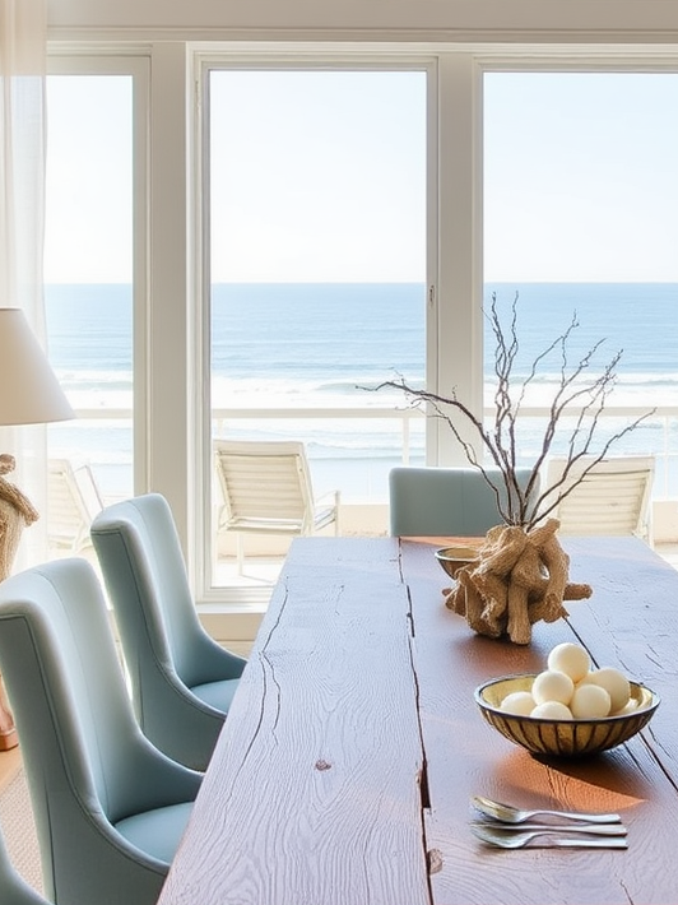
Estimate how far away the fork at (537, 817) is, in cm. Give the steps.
Opposite edges: (472, 809), (622, 828)
True size ≈ 17.8 cm
Size in the image = √((622 − 472)² + (828 − 809)²) = 151 px
Focal length ≈ 1460 px
Distance = focal length × true size ÷ size in the image = 1460 × 17.8 ÷ 151 = 172.1 cm
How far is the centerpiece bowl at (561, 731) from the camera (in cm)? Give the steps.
Opposite edges: (476, 697), (657, 708)
True size ≈ 23.8 cm
Size in the image = √((657 − 476)² + (708 − 697)²) = 181 px
Distance = focal length × true size ÷ size in the image = 1460 × 23.8 ÷ 181 = 192.0 cm
